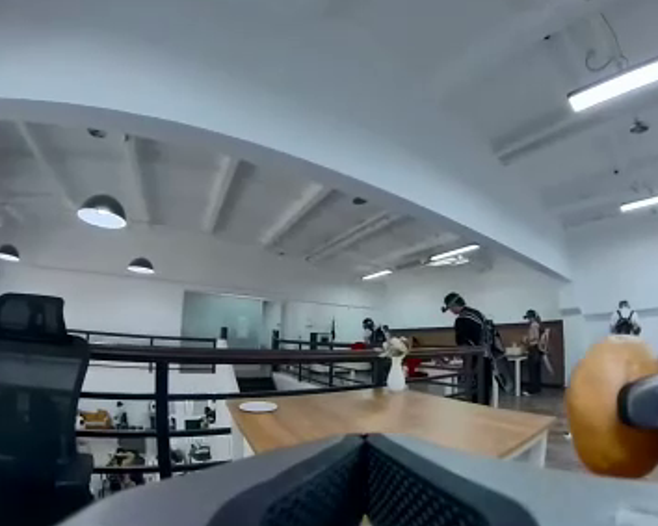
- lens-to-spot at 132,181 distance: 14 ft
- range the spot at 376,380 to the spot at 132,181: 17 ft
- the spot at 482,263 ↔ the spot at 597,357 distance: 20 ft
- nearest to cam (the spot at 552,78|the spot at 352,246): the spot at 552,78
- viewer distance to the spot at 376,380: 6 ft
